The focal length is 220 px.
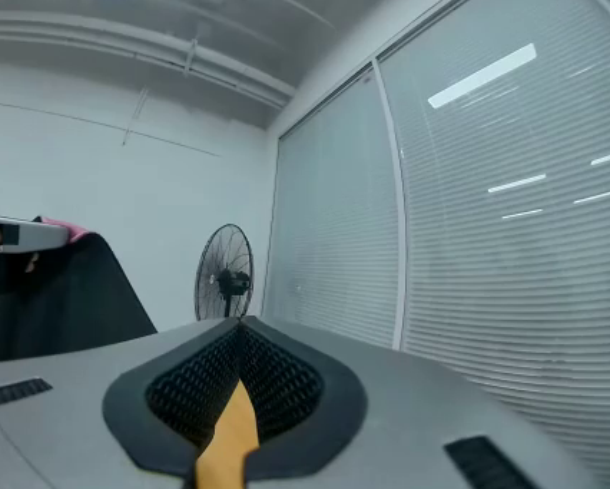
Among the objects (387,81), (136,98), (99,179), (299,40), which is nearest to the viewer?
(387,81)

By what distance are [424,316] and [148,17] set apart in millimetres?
3094

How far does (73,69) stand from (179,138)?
4.256ft

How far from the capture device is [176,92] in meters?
1.468

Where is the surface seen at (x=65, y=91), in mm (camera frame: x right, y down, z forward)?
(-1935, -1250, 808)

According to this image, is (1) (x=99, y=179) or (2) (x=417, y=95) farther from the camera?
(1) (x=99, y=179)

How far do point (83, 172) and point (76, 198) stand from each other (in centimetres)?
21.1

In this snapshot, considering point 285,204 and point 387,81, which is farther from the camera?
point 285,204

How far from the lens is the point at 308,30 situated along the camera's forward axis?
1573 mm

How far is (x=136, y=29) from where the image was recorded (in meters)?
0.771

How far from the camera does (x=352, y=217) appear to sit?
3.627 feet

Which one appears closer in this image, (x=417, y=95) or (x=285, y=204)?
(x=417, y=95)

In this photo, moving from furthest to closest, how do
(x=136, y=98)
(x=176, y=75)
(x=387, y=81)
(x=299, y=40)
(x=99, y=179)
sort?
1. (x=299, y=40)
2. (x=176, y=75)
3. (x=136, y=98)
4. (x=99, y=179)
5. (x=387, y=81)

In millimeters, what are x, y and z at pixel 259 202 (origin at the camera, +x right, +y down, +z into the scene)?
(-396, -368, 1886)

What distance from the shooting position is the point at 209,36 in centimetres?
146.4

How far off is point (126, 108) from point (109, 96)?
209 mm

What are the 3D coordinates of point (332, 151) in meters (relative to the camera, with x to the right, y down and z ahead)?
(0.187, -0.555, 1.264)

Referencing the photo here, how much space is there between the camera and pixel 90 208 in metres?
1.052

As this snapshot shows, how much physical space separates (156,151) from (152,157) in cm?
6.5

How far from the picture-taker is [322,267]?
4.012ft

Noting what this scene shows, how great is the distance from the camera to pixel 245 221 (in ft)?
5.873

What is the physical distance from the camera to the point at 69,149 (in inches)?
35.93

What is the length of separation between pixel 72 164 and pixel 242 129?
1.557 m
